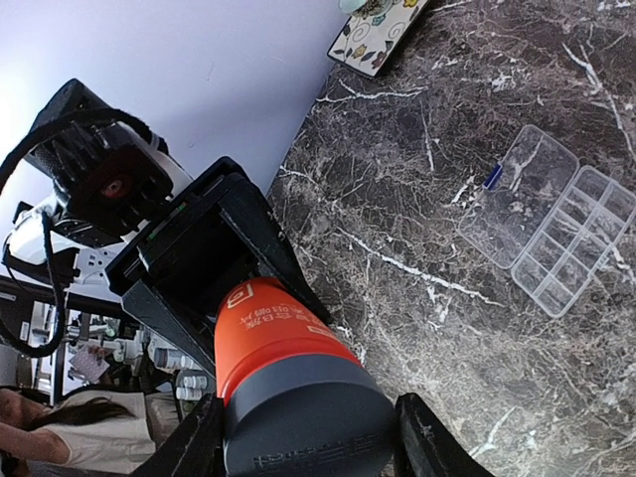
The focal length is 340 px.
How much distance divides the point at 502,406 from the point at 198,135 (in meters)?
0.675

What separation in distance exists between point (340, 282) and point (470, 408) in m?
0.252

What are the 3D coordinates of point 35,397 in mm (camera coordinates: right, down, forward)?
(-788, 457, 687)

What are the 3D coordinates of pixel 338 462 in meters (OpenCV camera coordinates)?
(0.008, 0.064, 0.083)

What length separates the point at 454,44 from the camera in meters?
0.398

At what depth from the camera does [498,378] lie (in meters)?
0.267

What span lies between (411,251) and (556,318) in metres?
0.189

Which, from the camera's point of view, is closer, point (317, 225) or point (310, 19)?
point (317, 225)

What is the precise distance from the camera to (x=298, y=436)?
7.9 centimetres

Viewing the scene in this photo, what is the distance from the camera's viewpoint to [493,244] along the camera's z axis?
30.8cm

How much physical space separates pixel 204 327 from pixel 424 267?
27.6cm

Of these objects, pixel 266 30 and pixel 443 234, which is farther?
pixel 266 30

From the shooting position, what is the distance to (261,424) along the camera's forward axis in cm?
7.6

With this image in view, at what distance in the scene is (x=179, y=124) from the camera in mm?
624

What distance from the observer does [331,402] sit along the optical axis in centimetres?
7.9

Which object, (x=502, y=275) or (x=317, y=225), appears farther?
(x=317, y=225)

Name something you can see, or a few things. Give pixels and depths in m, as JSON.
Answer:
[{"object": "organiser box", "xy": [571, 243], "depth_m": 0.242}, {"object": "patterned plate", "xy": [384, 35], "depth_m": 0.515}, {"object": "grey cap", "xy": [302, 423], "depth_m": 0.078}]

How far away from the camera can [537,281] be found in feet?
0.860
